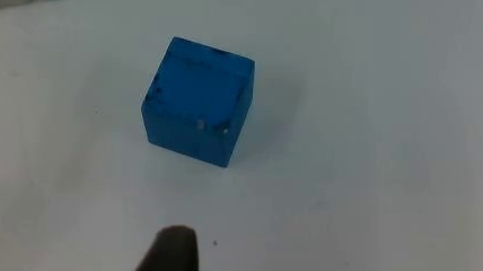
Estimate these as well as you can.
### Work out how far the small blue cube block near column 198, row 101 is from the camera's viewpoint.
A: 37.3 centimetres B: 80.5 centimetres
A

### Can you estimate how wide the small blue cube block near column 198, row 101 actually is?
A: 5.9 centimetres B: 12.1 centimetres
A

